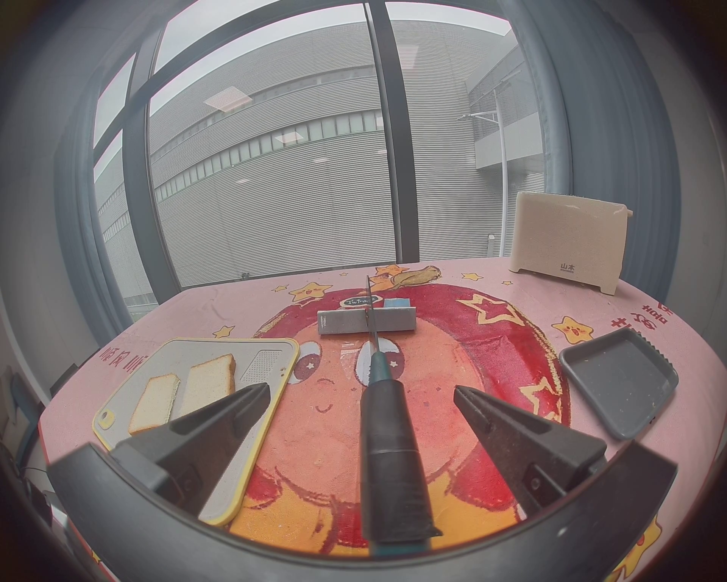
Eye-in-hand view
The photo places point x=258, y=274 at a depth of 94.9 centimeters.
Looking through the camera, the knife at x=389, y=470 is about 5.3 centimeters away.
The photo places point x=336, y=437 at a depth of 12.1 centimeters.
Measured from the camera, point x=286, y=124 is 64.6 centimeters away.
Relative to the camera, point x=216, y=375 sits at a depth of 16.2 centimeters.
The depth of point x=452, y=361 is 17.3 centimeters.
